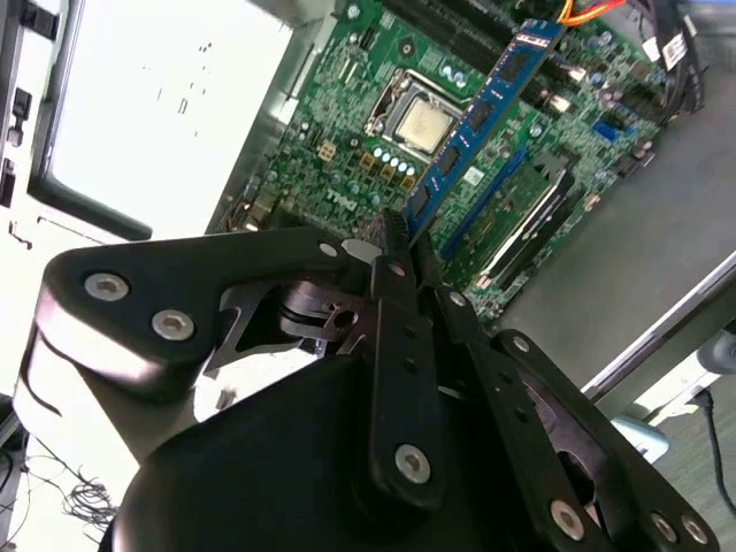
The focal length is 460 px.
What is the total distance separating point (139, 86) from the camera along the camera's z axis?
193mm

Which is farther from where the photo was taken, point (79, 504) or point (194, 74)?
point (79, 504)

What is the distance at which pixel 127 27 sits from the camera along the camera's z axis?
0.593 ft

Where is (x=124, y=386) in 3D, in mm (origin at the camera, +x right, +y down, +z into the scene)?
(-38, 18, 70)

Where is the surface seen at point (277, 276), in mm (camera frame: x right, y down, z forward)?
(-19, 1, 99)

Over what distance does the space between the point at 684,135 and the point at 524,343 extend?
0.289 meters

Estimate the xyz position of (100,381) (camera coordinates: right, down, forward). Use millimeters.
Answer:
(-42, 17, 71)

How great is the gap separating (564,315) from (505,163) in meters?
0.124

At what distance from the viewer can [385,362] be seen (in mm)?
83

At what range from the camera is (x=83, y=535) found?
192.6 centimetres

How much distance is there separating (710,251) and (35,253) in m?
0.357

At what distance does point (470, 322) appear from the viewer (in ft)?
0.393

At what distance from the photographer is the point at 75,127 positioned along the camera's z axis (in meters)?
0.201

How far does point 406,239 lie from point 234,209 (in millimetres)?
202

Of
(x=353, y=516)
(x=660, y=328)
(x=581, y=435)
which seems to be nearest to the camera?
(x=353, y=516)

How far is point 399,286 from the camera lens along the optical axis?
0.381ft

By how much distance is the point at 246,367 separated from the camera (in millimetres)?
470

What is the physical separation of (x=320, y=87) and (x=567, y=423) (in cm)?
29.0

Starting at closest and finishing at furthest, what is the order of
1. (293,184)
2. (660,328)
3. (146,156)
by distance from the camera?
(146,156)
(660,328)
(293,184)

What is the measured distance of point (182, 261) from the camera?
3.42 inches

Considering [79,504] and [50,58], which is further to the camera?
[79,504]

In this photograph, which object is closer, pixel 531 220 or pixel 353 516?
pixel 353 516

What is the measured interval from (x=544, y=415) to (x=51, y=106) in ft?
0.733
